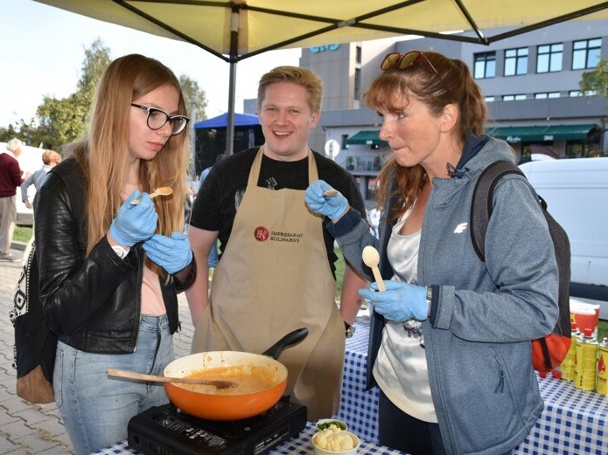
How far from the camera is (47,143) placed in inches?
1080

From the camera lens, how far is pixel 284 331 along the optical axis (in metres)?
2.13

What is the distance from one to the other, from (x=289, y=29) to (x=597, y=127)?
25.5m

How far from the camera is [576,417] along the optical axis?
1.98m

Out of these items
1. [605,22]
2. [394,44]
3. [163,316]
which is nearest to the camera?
[163,316]

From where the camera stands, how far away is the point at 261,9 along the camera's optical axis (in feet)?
10.9

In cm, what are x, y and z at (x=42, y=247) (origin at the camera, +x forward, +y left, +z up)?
(136, 72, -6)

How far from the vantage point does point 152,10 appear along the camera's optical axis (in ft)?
11.0

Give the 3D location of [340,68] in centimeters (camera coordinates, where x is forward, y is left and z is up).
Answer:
(3850, -279, 1214)

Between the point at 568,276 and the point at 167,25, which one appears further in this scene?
the point at 167,25

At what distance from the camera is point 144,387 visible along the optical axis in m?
1.56

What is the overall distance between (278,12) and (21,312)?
8.51ft

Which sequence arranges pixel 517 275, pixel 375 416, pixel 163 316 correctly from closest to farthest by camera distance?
pixel 517 275 → pixel 163 316 → pixel 375 416

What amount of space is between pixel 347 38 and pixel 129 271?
2777 millimetres

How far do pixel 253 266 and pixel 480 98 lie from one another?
1111 millimetres

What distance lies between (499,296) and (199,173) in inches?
381

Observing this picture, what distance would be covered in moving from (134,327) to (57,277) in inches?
11.0

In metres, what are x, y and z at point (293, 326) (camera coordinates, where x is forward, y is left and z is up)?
(2.13, 0.04, -0.42)

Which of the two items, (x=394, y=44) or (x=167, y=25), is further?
(x=394, y=44)

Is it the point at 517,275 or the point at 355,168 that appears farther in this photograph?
the point at 355,168

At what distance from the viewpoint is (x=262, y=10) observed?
10.9 feet

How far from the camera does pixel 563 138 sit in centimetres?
2474

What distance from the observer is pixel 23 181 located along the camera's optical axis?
30.2ft
